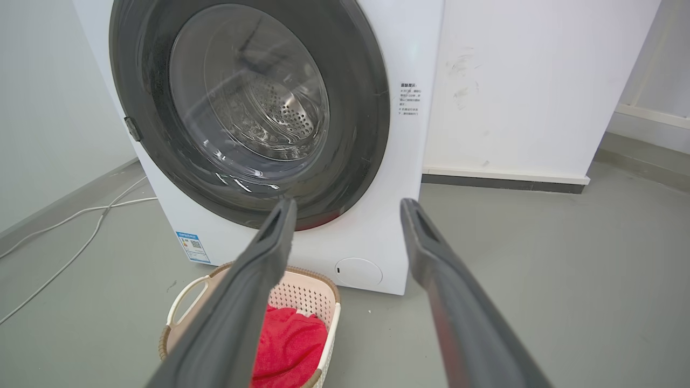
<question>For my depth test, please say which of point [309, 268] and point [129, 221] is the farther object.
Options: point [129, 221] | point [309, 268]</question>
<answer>point [129, 221]</answer>
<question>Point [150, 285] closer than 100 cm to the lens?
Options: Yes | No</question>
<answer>Yes</answer>
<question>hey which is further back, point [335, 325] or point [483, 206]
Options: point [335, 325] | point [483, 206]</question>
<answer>point [483, 206]</answer>
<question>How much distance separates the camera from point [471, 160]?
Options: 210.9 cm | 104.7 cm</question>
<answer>104.7 cm</answer>
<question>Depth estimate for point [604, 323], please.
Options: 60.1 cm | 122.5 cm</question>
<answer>60.1 cm</answer>
